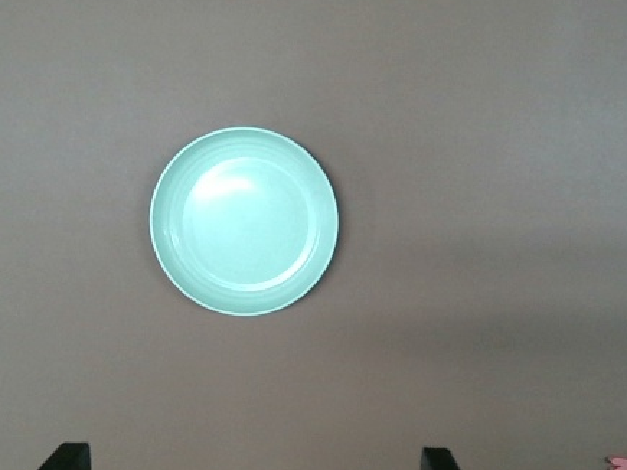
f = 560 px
what depth is the round green plate near x=242, y=221 at
Tell me briefly. -> Around 609 millimeters.
Find the distance between the spot at x=137, y=332 and the camera. Tell me briefly. -> Close to 623 millimeters.
distance from camera to the spot at x=410, y=238? Tell me briefly. -> 619 millimeters.
If I'm looking through this camera, how far away is the spot at x=312, y=149? Tell me briefly. -> About 609 millimeters.
How far does the camera sit from the spot at x=343, y=232? Tell me briefly. -> 617 millimeters from the camera.
Depth of the spot at x=15, y=371 from the viewer? Answer in a sentence. -> It's 625 millimeters away.
